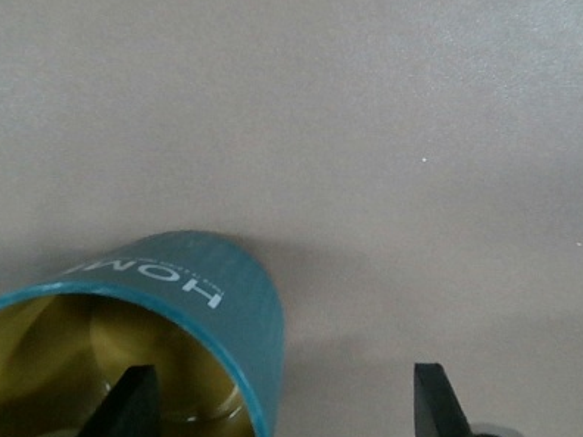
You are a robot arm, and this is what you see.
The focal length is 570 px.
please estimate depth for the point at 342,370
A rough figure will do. Somewhere near 21 centimeters.
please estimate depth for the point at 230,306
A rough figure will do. Somewhere near 14 centimeters.
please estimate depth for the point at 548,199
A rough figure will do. Somewhere near 20 centimeters.
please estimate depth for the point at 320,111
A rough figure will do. Somewhere near 20 centimeters.
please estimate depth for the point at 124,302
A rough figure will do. Somewhere near 21 centimeters.
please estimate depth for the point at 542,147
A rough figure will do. Somewhere near 20 centimeters.
